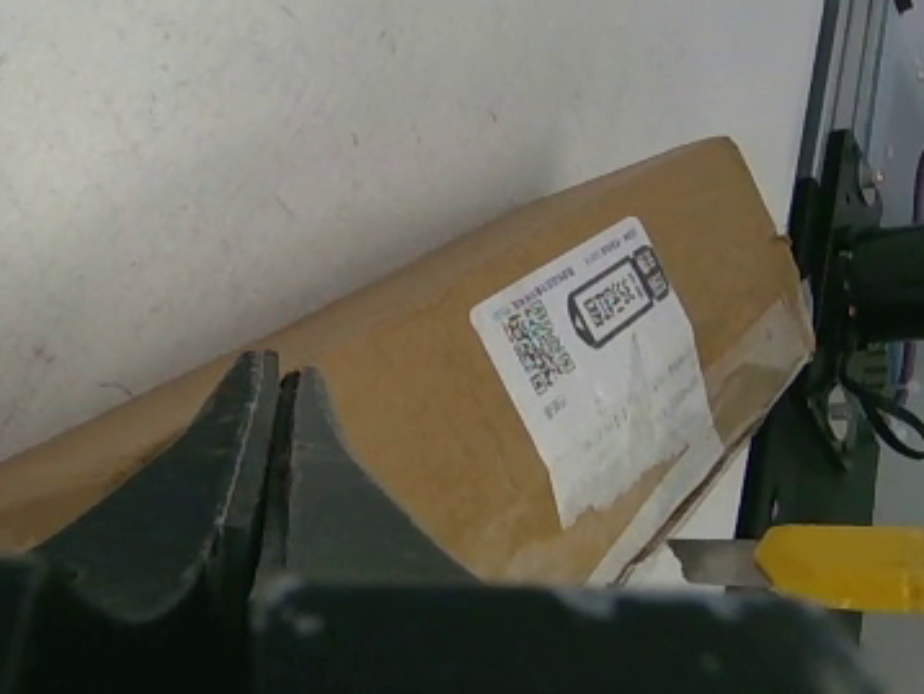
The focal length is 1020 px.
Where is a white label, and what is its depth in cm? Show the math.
Position in the image: (589, 341)
Edge pixels: (553, 261), (647, 471)
Size in pixels = √((647 − 553)² + (471 − 261)²) = 230 px
Physical size ≈ 4.9 cm
Depth = focal length × physical size ÷ size in pixels = 1020 × 4.9 ÷ 230 = 21.7 cm
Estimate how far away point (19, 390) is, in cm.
20.3
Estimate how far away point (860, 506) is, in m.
0.542
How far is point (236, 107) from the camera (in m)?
0.255
